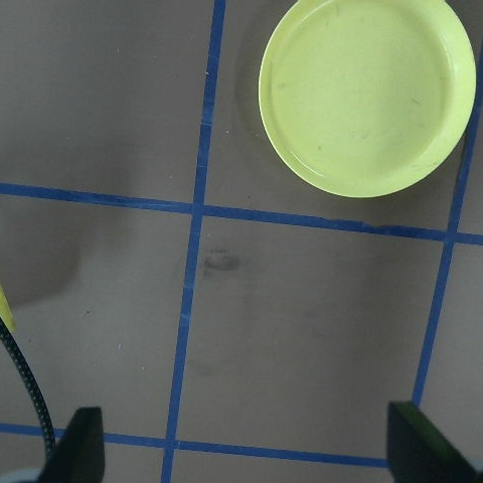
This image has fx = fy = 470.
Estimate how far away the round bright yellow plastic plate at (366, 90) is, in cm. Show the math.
Physical span ≈ 18.2 cm
Edge pixels: (260, 98), (473, 98)
Span in the image = 473 − 260 = 213 px
Distance = focal length × physical span / span in the image = 470 × 18.2 / 213 = 40.2 cm
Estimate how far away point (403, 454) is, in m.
0.133
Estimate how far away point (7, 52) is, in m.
0.402
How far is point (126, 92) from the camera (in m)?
0.408
